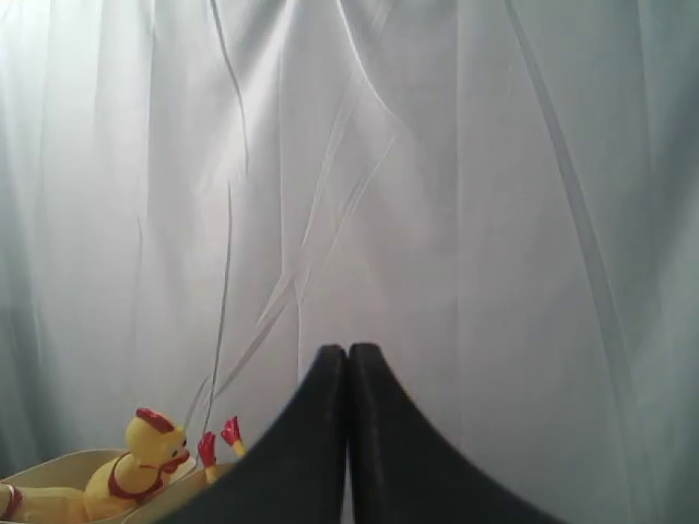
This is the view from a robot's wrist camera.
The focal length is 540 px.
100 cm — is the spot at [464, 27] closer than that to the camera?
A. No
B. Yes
B
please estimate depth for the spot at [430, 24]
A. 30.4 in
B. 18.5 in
A
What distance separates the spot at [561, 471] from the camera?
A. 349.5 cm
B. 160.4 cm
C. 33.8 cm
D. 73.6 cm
D
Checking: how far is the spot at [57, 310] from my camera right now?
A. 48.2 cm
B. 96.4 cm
B
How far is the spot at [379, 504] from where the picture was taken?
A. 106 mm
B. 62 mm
B
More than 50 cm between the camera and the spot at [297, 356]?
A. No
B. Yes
B
